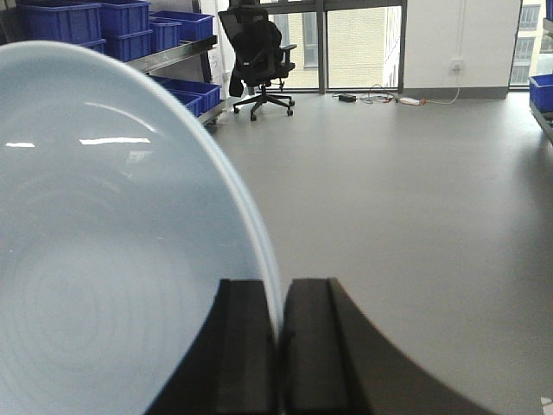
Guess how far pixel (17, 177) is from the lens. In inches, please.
6.2
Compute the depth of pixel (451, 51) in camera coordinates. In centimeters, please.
394.3
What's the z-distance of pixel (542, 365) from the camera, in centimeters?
126.4
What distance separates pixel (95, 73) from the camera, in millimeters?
140
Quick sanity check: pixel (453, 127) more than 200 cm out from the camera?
Yep.
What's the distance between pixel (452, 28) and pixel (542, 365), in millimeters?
3375
